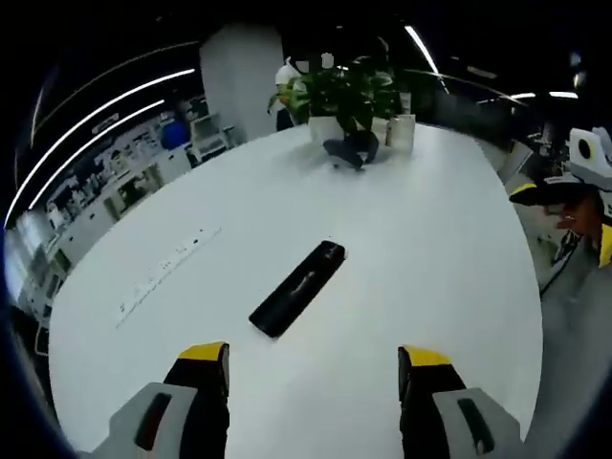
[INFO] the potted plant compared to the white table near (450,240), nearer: The white table.
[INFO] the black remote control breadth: 4 cm.
